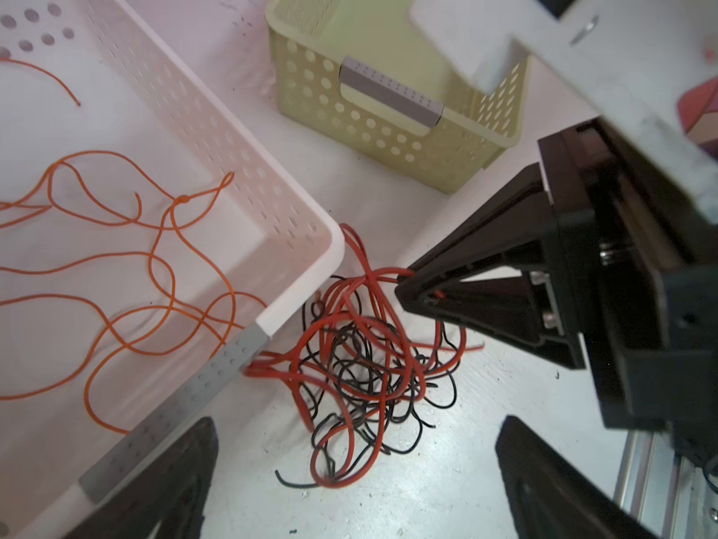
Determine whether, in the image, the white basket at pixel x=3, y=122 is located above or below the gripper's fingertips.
above
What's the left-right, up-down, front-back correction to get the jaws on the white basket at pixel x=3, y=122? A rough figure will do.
left by 0.25 m, up by 0.08 m, forward by 0.18 m
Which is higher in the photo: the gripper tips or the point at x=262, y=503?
the gripper tips
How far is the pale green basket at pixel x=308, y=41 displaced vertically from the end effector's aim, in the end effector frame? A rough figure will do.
up by 0.12 m
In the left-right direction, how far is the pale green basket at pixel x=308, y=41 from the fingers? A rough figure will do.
left by 0.03 m
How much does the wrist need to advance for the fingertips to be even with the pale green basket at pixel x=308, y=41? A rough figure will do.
approximately 0.20 m
